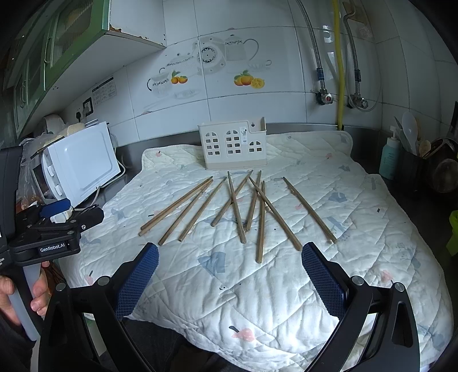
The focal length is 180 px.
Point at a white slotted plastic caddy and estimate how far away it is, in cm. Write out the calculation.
Pixel: (232, 145)
Endpoints: (202, 147), (265, 141)
Size in the image = √((265 - 202)² + (147 - 141)²) = 63 px
True size ≈ 18.6 cm
Depth = focal length · true size / size in the image = 180 · 18.6 / 63 = 53.1 cm
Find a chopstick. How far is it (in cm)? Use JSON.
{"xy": [294, 191], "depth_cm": 36.3}
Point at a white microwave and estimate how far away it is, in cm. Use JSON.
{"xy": [78, 163], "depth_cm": 45.6}
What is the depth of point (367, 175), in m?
0.357
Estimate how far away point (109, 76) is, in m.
0.520
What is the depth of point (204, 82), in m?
0.513
